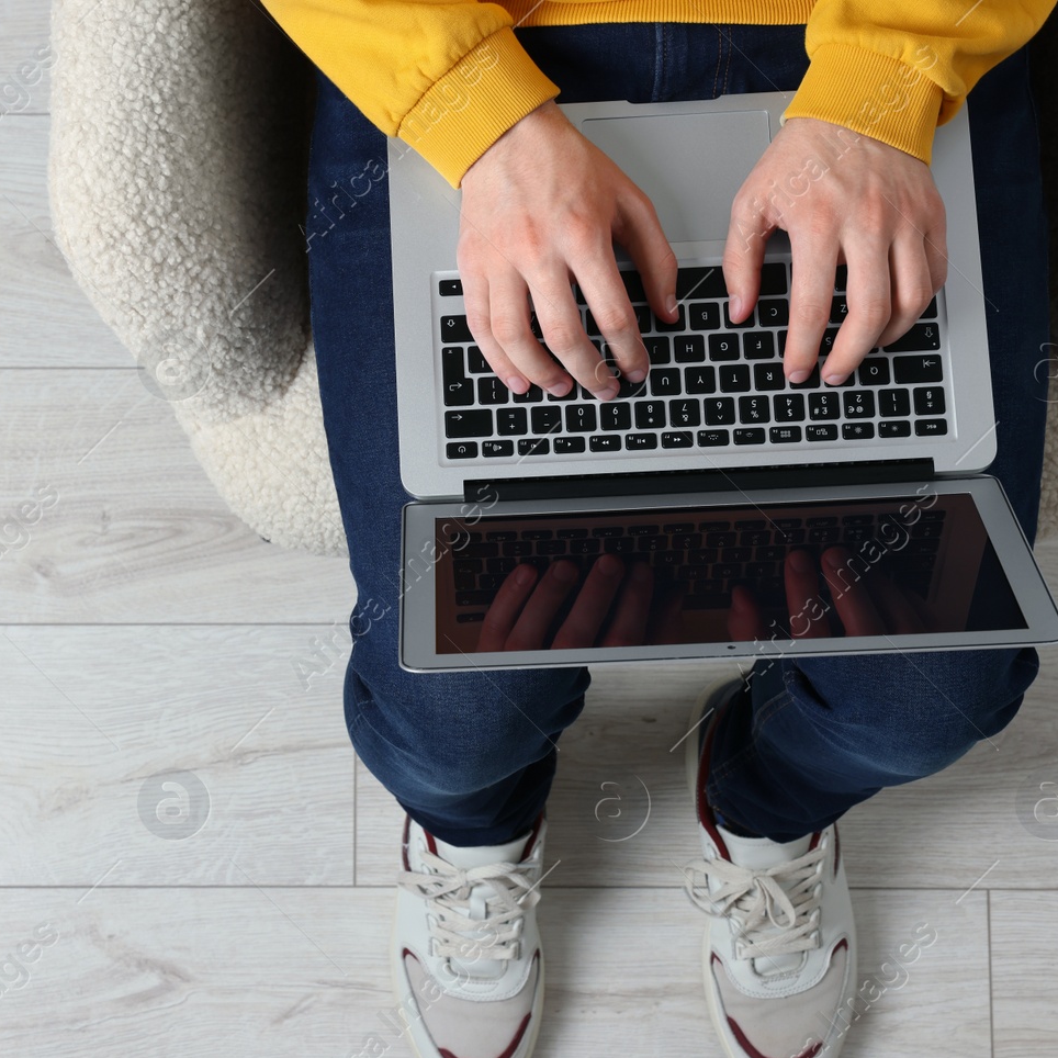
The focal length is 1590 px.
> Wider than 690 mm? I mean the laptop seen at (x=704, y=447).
No
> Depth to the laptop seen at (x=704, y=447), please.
857 mm
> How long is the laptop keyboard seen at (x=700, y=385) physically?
270 mm
